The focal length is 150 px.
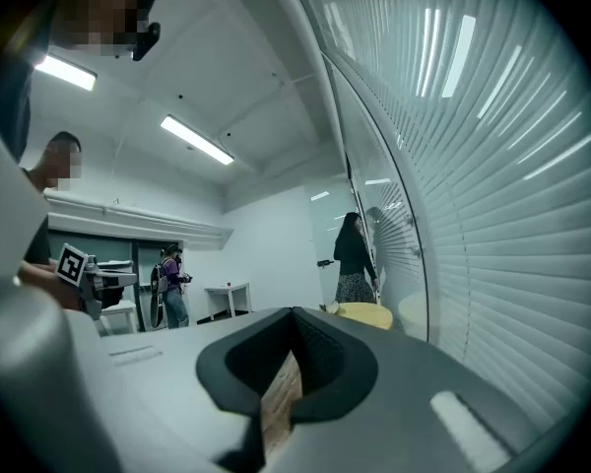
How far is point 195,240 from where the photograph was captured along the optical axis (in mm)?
2887

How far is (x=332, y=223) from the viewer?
2165 mm

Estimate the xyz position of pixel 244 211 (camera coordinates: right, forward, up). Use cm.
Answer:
(-118.5, 333.6, 58.8)

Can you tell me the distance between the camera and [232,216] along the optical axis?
3456 mm

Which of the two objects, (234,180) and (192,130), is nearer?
(192,130)

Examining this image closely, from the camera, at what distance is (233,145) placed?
2.480 metres

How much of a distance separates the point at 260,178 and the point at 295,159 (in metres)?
0.936

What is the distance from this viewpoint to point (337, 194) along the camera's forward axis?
2289 millimetres

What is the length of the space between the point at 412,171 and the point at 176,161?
143.96 inches

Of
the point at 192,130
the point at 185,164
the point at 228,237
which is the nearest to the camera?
the point at 192,130

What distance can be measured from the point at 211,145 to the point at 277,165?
166.9 cm

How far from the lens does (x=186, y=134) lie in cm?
139.3

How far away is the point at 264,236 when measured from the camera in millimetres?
3071

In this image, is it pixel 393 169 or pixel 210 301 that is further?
pixel 210 301

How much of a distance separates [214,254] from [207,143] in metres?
2.469

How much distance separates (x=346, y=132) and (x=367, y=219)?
0.868m

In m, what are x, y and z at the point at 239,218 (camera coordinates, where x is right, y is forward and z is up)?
(-1.316, 3.368, 0.432)

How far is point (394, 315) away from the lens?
0.841m

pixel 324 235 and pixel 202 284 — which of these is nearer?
pixel 324 235

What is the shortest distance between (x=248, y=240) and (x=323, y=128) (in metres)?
2.793

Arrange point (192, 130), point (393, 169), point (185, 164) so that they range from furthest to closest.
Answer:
point (185, 164) > point (192, 130) > point (393, 169)

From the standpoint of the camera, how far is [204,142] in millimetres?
1616

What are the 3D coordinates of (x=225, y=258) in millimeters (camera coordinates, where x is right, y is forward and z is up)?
(-1731, 3425, -549)
